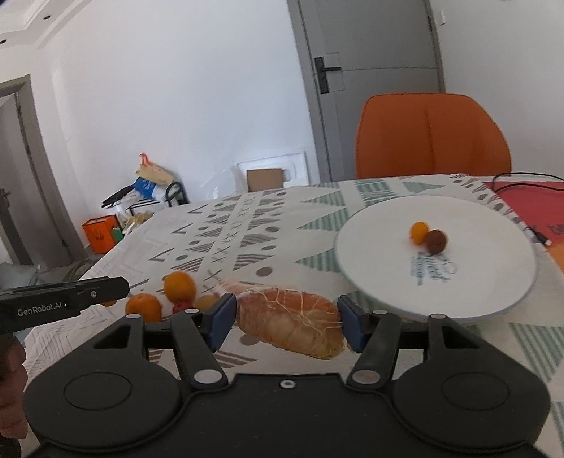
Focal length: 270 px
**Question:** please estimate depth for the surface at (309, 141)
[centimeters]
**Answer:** It's about 161.6 cm away.

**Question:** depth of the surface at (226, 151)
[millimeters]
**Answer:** It's 1729 mm away.

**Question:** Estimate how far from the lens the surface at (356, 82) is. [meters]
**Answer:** Maybe 1.382 m.

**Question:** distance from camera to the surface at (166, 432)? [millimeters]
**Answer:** About 36 mm.

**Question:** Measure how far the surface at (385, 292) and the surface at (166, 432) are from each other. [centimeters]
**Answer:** It's about 21.7 cm.

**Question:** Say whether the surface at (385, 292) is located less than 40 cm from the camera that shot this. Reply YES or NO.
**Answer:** YES

